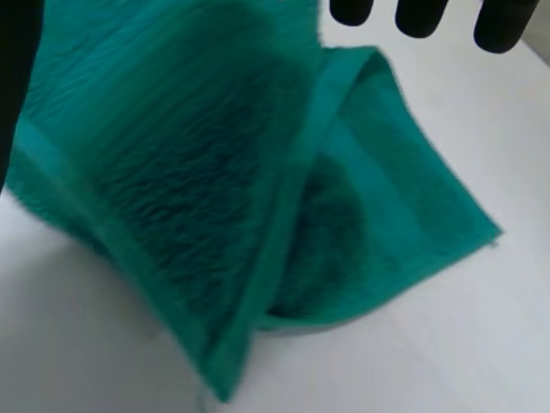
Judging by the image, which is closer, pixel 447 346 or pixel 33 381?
pixel 33 381

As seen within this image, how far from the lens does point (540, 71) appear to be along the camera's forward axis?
0.606 meters

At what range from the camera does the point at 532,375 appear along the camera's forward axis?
258 mm

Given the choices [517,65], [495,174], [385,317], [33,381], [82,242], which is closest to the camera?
[33,381]

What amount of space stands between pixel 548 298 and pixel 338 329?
163 mm

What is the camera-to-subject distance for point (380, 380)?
0.208 metres

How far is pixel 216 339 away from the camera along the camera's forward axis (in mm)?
179

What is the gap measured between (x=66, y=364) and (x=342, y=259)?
0.126 m

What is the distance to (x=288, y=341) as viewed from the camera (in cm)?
19.7

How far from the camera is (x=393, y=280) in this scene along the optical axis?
0.246 metres

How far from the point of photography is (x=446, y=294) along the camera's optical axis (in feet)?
0.854

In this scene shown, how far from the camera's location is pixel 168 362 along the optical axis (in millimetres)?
171

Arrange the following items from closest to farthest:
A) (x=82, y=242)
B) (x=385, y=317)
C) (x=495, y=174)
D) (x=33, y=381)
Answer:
(x=33, y=381) → (x=82, y=242) → (x=385, y=317) → (x=495, y=174)

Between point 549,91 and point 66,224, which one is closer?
point 66,224

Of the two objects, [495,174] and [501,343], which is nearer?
[501,343]

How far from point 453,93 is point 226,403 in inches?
13.08

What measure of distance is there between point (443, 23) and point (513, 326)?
350 millimetres

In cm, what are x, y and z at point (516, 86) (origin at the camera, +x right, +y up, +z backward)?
(24.0, 12.0, -52.3)

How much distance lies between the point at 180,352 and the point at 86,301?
36mm

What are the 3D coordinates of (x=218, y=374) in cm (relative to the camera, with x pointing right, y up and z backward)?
(-1.9, -5.6, -17.4)

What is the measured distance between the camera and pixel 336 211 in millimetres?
251

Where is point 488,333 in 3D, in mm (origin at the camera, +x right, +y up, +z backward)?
(105, -63, -260)

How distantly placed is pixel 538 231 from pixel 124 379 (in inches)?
11.64
